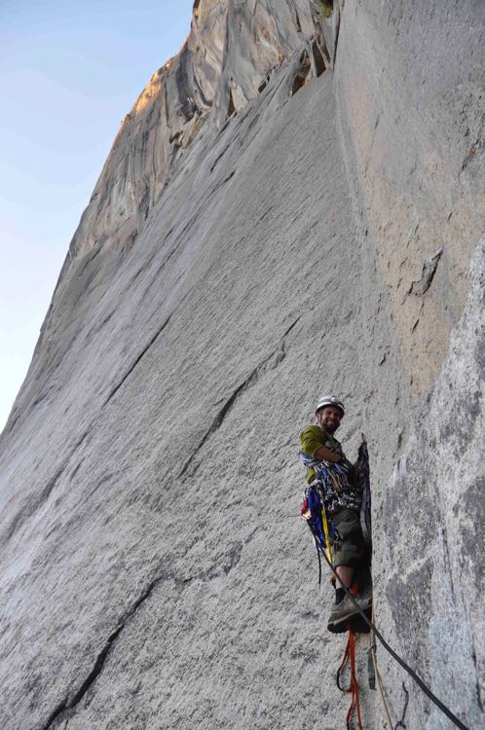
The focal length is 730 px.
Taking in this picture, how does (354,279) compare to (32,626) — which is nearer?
(354,279)

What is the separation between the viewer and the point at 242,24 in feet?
39.9

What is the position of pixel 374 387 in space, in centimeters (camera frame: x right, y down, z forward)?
(58, 10, 316)

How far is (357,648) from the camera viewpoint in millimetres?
2766

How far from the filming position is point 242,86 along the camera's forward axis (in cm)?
1223

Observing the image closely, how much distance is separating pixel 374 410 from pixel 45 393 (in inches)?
428

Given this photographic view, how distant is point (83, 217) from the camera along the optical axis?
894 inches

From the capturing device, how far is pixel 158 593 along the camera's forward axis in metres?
4.08

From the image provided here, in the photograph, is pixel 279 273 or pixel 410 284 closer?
pixel 410 284

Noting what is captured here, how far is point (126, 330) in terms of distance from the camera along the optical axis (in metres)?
9.54

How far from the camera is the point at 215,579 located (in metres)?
3.73

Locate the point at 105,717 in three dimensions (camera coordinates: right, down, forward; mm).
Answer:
(-695, 1792, 3682)

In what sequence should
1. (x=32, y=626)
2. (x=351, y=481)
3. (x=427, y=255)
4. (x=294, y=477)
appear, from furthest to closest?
1. (x=32, y=626)
2. (x=294, y=477)
3. (x=351, y=481)
4. (x=427, y=255)

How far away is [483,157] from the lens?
2104 millimetres

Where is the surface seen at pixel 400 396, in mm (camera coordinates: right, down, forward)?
(595, 119, 2727)

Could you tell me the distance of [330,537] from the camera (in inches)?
120

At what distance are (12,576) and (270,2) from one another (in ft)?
28.2

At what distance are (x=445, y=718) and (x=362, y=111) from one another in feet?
10.6

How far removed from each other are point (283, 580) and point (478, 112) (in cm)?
218

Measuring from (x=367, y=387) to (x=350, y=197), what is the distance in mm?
1969

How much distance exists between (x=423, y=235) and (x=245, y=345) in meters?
2.81

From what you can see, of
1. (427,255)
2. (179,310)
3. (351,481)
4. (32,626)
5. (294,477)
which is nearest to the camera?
(427,255)

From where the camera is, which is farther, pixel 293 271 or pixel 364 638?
pixel 293 271
